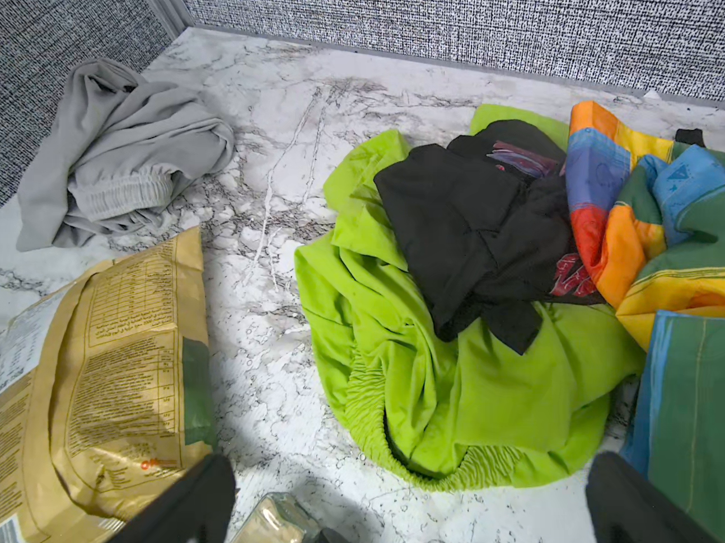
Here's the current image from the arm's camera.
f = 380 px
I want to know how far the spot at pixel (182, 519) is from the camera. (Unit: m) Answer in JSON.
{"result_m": 0.081}
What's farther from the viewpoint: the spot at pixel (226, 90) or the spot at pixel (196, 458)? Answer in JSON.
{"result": "spot at pixel (226, 90)"}
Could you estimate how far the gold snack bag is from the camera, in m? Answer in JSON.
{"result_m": 0.330}
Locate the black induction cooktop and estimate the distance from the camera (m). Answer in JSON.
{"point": null, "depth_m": null}
